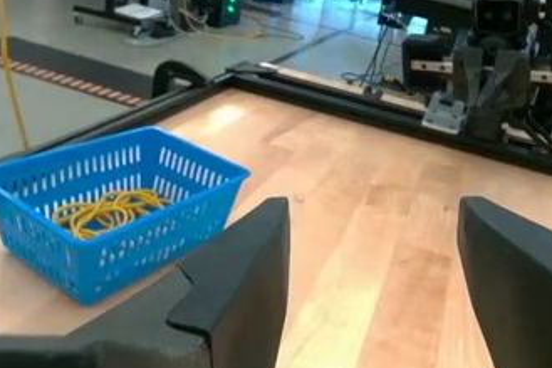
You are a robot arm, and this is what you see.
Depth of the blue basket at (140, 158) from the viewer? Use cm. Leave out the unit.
45.4
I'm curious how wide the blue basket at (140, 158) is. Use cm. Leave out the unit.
15.6
